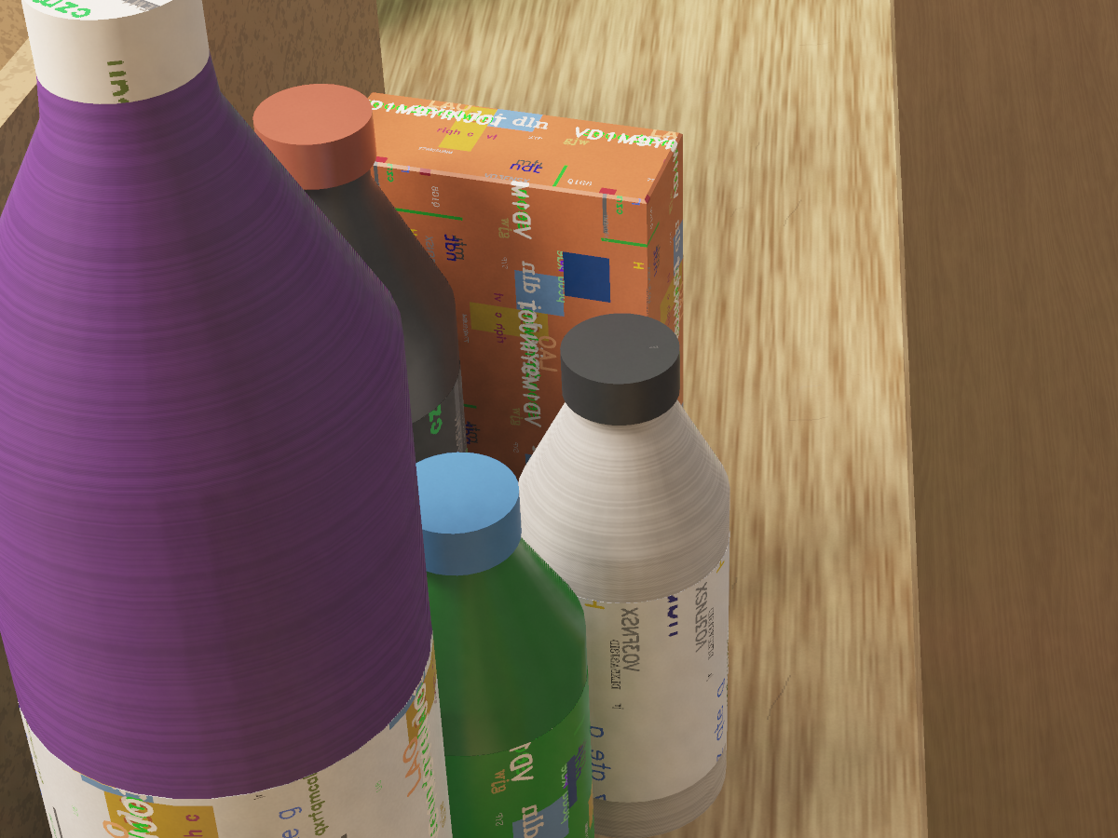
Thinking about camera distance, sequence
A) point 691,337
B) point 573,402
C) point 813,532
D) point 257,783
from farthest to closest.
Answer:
point 691,337, point 813,532, point 573,402, point 257,783

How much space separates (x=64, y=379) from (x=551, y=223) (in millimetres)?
235

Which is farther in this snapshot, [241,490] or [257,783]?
[257,783]

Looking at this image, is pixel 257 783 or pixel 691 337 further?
pixel 691 337

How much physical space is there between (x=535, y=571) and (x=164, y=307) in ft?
0.58

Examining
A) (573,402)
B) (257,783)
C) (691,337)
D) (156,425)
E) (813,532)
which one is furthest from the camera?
(691,337)

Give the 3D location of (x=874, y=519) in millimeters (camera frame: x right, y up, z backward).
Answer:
(103, -33, -746)

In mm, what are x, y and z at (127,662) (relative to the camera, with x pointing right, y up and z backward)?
(-81, -46, -427)

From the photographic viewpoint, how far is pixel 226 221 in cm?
39.8

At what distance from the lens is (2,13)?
0.82 m

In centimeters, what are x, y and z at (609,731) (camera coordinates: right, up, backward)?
(1.4, -8.5, -61.6)

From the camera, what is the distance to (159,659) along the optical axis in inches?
16.74

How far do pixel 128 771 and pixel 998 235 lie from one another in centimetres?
182.4

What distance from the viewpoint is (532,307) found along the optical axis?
633 millimetres

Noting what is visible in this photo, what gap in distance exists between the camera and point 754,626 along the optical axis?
0.71 meters

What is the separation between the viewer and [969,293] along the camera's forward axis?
210.7 cm

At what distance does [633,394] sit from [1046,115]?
1.88 metres

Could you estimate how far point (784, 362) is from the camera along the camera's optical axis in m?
0.81

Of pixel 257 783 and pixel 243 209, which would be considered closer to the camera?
pixel 243 209

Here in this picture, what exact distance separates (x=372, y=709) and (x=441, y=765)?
4.9cm

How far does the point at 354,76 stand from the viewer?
2.562 ft

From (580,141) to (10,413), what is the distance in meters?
0.25

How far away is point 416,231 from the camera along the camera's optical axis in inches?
24.76
